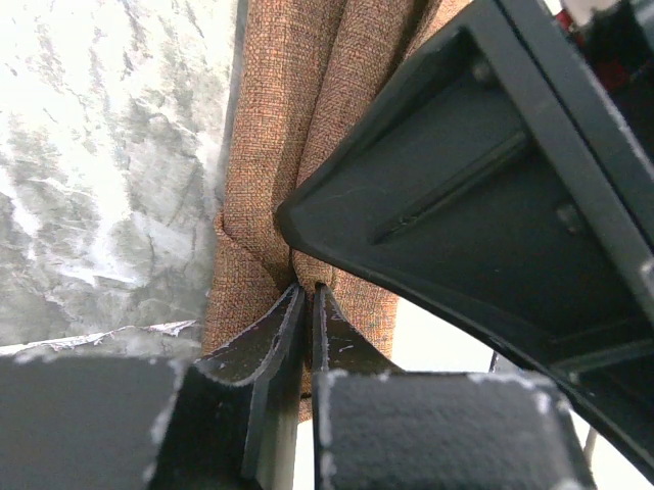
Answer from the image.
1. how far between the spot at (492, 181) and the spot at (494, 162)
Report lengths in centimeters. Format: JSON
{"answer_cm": 0.4}
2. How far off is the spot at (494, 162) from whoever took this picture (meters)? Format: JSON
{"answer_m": 0.078}
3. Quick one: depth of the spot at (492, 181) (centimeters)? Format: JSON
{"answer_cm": 8.1}
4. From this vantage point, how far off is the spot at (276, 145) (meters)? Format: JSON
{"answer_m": 0.120}
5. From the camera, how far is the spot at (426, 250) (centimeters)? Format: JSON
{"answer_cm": 9.4}
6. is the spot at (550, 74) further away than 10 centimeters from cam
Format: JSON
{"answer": false}
